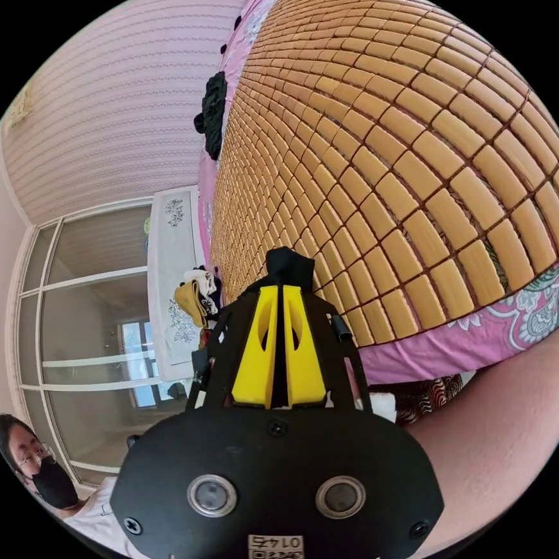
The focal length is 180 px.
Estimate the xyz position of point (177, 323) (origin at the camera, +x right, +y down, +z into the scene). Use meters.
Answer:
(-0.847, 0.356, 1.316)

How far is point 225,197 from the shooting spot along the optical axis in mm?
710

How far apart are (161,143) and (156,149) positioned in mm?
94

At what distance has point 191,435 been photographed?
3.8cm

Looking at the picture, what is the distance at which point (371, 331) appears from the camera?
6.89 inches

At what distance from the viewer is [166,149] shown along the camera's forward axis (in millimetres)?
1426

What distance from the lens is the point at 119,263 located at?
1483mm

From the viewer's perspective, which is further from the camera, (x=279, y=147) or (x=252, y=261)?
(x=252, y=261)

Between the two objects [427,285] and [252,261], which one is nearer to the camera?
[427,285]

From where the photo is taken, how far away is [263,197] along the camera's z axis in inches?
15.47

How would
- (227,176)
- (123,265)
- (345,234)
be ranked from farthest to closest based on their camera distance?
1. (123,265)
2. (227,176)
3. (345,234)

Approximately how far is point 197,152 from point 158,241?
3.611 ft

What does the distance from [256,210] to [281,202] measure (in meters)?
0.142

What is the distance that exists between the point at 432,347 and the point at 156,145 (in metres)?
2.392

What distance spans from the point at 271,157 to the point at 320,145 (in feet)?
0.579

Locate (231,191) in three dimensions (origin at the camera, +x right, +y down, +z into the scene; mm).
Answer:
(-180, -335, 624)

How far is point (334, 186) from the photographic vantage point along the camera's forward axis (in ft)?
0.640

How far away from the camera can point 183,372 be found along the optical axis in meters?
1.183

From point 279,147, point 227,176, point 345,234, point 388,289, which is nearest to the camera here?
point 388,289

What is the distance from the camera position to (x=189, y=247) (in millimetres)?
1629

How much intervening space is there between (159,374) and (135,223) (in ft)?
5.734

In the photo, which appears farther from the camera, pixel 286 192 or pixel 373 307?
pixel 286 192

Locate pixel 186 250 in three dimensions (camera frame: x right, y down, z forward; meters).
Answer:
(-0.903, -0.291, 1.609)
